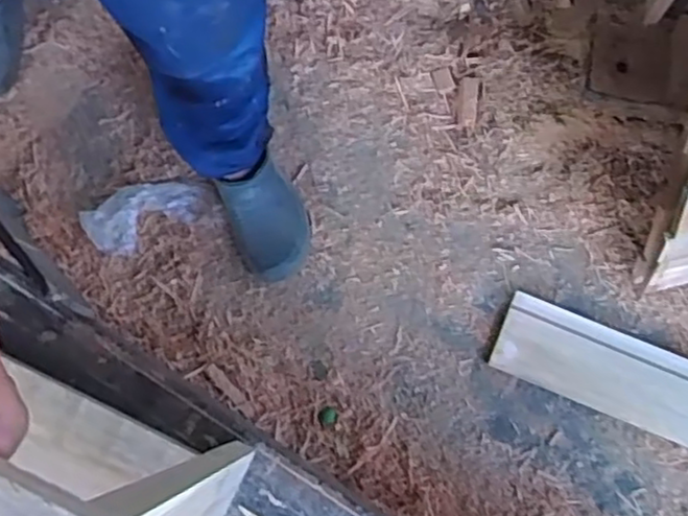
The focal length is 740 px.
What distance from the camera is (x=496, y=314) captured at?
1098mm

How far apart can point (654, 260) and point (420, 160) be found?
0.378 metres

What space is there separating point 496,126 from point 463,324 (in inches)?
12.35

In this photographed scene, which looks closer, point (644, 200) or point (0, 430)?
point (0, 430)

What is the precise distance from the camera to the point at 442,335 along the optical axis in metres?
1.101

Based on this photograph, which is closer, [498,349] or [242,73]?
[242,73]

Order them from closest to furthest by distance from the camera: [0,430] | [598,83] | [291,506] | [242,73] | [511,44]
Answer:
[0,430] < [291,506] < [242,73] < [598,83] < [511,44]

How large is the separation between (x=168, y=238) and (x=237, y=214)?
128mm

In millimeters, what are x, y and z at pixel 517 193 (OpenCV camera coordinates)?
(268, -99, 1128)

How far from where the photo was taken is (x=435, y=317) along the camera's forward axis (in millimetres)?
1105

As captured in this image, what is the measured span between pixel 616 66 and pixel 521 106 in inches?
6.28

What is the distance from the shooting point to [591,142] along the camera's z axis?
43.37 inches

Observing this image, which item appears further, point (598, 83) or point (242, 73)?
point (598, 83)

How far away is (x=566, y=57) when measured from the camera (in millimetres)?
1131

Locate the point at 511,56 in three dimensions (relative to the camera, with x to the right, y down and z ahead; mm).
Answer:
(264, -318, 1151)

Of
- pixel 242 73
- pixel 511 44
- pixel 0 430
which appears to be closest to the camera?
pixel 0 430

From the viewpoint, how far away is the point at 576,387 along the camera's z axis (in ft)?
3.501

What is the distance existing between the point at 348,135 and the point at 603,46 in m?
0.404

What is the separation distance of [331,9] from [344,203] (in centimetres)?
31.4

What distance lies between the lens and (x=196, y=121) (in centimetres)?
96.4

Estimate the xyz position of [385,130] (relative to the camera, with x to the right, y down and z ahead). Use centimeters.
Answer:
(6.5, -20.0, 115.3)

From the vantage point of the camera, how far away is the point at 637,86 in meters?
1.019

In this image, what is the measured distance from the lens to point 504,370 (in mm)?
1083
